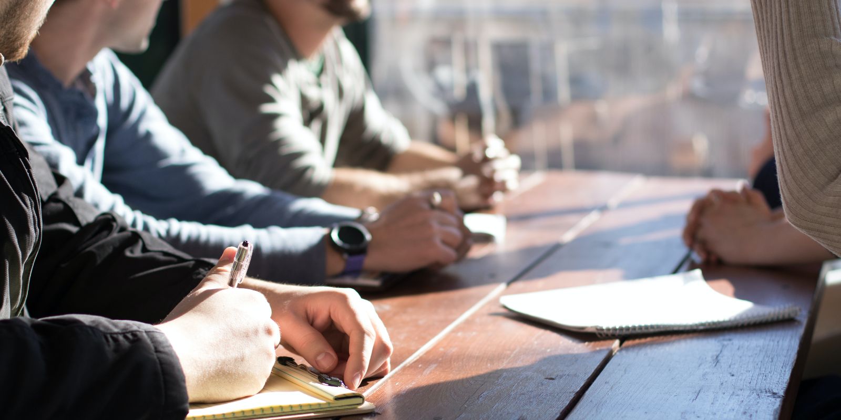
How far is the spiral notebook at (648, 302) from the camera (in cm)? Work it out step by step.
Opposite edges: (499, 300), (798, 311)
Physical span ≈ 37.9 cm
Apparent span = √((798 − 499)² + (311 − 300)²) = 299 px
Focal length ≈ 830 px
Distance = focal length × physical span ÷ apparent span = 830 × 37.9 ÷ 299 = 105.2 cm
